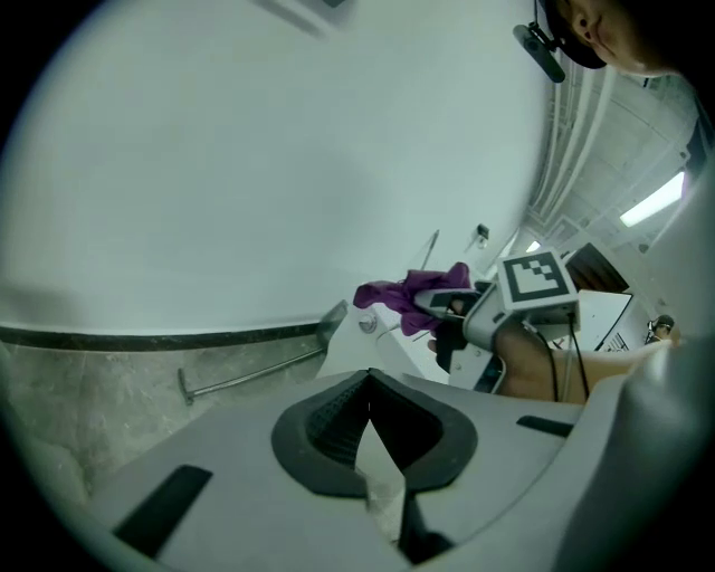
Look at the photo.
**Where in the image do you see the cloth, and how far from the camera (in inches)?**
(402,296), 9.6in

